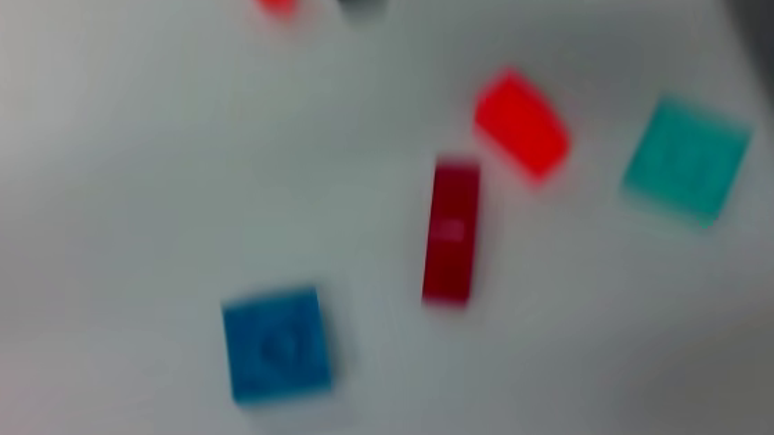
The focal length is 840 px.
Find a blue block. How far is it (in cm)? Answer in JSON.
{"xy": [279, 342], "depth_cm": 25.5}
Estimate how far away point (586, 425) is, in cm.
25.0
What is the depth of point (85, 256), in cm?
28.1
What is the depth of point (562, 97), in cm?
28.7
